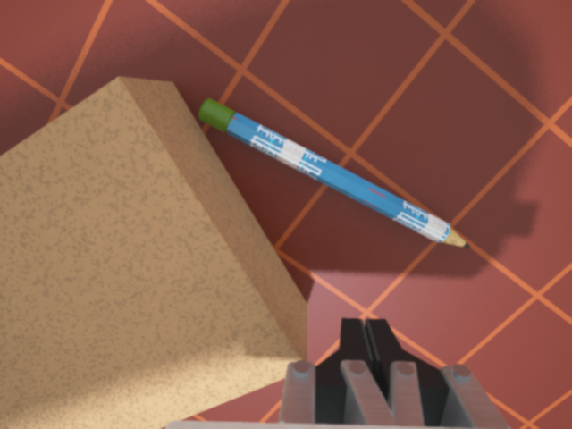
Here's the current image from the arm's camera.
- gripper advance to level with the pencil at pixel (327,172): 5 cm.
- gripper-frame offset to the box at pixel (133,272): Left by 8 cm, up by 2 cm, forward by 1 cm.
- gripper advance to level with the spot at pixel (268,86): 6 cm.
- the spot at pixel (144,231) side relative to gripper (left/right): Left.
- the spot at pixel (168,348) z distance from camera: 14 cm.
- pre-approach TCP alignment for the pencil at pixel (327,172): Left by 1 cm, up by 5 cm.
